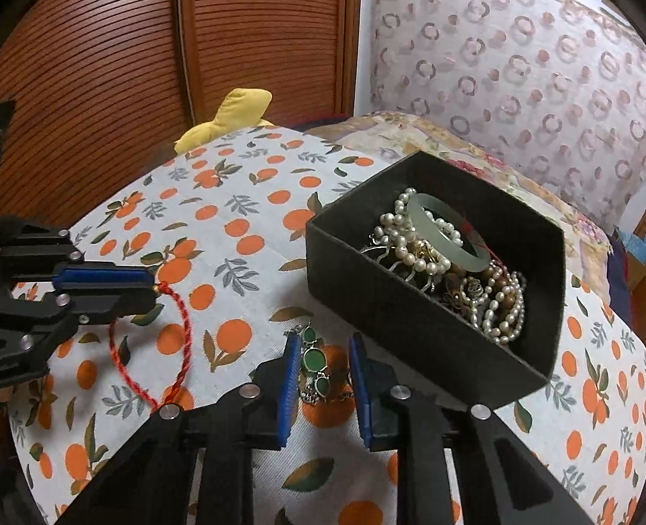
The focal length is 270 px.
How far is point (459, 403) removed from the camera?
0.115m

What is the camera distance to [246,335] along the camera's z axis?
14.4cm

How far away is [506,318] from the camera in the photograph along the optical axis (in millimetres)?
131

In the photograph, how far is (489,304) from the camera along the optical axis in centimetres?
15.0

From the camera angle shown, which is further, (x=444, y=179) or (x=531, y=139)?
(x=531, y=139)

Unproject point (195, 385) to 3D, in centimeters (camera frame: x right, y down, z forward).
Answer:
(-7.0, 6.6, 12.2)

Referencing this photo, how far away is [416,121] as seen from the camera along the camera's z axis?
1.117 m

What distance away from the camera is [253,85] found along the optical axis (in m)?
0.747

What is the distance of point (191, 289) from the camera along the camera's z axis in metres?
0.164

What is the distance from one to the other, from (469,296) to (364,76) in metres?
2.264

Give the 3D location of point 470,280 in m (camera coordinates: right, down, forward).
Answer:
(0.102, 0.012, 0.163)

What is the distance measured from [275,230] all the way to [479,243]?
0.157 m

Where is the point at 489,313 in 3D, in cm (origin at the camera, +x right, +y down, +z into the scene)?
(10.8, 3.2, 14.5)

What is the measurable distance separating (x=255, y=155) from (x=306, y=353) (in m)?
0.251

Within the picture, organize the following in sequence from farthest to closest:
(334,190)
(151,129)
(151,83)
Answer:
(151,129)
(151,83)
(334,190)

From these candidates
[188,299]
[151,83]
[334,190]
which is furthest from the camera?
[151,83]

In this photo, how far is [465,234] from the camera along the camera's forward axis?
0.611ft

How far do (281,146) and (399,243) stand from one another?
225 millimetres

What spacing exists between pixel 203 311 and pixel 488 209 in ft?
0.692

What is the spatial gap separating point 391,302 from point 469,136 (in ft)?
6.688

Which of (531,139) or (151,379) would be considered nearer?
(151,379)

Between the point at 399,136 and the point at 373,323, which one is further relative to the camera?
the point at 399,136

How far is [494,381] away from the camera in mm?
89
